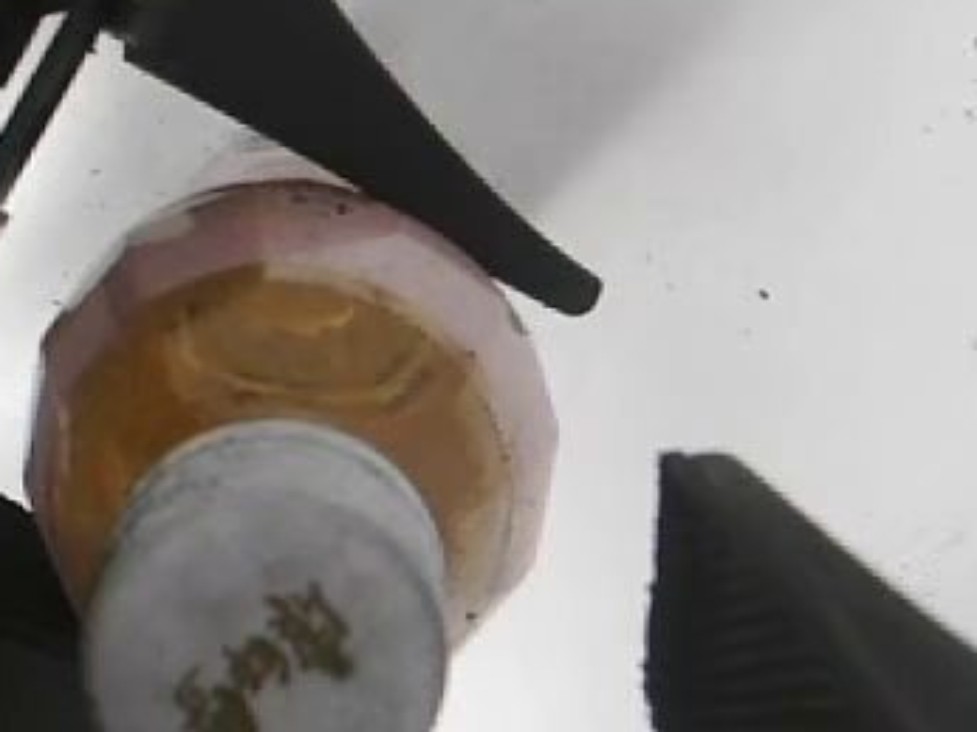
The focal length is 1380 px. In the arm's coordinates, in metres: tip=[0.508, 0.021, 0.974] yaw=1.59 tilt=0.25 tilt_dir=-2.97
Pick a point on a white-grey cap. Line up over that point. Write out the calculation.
White-grey cap: pixel (264, 626)
Going straight down, the gripper lands at: (323, 566)
Error right in the picture ≈ -0.005 m
Error up in the picture ≈ 0.000 m
Picture right, in the arm's axes = (cos(yaw), sin(yaw)) = (cos(1.59), sin(1.59)) = (-0.019, 1.000)
Picture up, in the arm's axes = (-sin(yaw), cos(yaw)) = (-1.000, -0.019)
Move = error right * picture right + error up * picture up = -0.005 * (-0.019, 1.000) + 0.000 * (-1.000, -0.019) = (0.000, -0.005) m
New position = tip + move = (0.508, 0.021) + (0.000, -0.005) = (0.508, 0.016) m
Distance to move = sqrt(0.000^2 + (-0.005)^2) = 0.005 m
Already lined up (within 0.02 m)? 0.005 < 0.02, so yes
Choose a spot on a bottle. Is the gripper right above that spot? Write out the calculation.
Bottle: pixel (295, 433)
Going straight down, the gripper lands at: (323, 566)
Error right in the picture ≈ -0.003 m
Error up in the picture ≈ 0.010 m
Picture right, in the arm's axes = (cos(yaw), sin(yaw)) = (cos(1.59), sin(1.59)) = (-0.019, 1.000)
Picture up, in the arm's axes = (-sin(yaw), cos(yaw)) = (-1.000, -0.019)
Move = error right * picture right + error up * picture up = -0.003 * (-0.019, 1.000) + 0.010 * (-1.000, -0.019) = (-0.010, -0.003) m
New position = tip + move = (0.508, 0.021) + (-0.010, -0.003) = (0.498, 0.018) m
Distance to move = sqrt((-0.010)^2 + (-0.003)^2) = 0.010 m
Lined up (within 0.02 m)? 0.010 < 0.02, so yes
